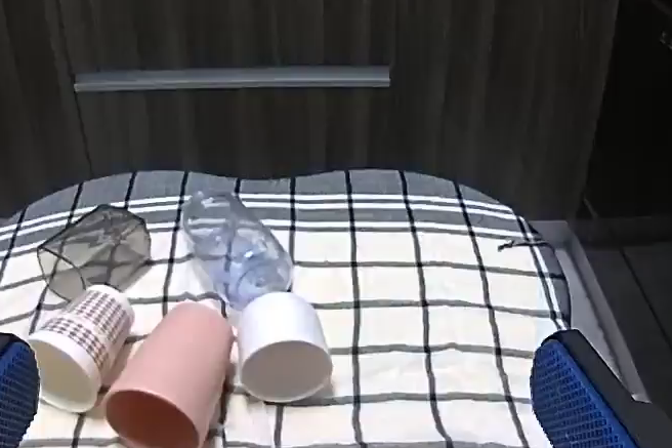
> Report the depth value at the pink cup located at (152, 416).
427 mm
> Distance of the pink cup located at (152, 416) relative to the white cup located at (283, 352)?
108 mm
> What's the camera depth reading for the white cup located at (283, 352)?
440 mm
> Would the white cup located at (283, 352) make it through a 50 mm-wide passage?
no
